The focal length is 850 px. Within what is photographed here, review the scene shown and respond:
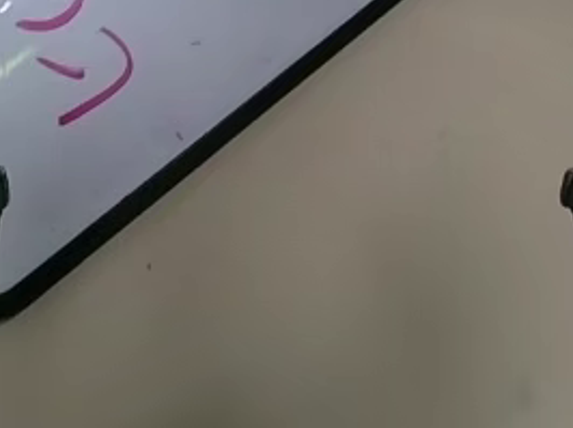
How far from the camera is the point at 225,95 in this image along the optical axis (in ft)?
0.62

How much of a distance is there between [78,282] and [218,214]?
3.2 cm

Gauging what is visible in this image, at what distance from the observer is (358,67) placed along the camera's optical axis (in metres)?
0.20

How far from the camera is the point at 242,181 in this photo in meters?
0.18

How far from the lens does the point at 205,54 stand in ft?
0.61

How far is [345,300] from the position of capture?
16.5 cm

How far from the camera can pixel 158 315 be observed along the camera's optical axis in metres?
0.17

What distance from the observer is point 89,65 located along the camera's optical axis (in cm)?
17.3

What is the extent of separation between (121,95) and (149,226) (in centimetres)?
2.8

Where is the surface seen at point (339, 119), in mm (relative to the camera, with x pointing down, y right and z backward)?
(-22, 12, -194)

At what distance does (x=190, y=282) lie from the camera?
17.0 cm

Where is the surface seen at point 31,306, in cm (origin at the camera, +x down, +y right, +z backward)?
(1.8, -5.0, -16.6)

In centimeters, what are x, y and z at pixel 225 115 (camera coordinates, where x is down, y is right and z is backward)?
(-2.2, -1.4, -18.9)

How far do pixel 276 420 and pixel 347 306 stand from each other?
27mm

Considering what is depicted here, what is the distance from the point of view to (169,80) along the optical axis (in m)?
0.18
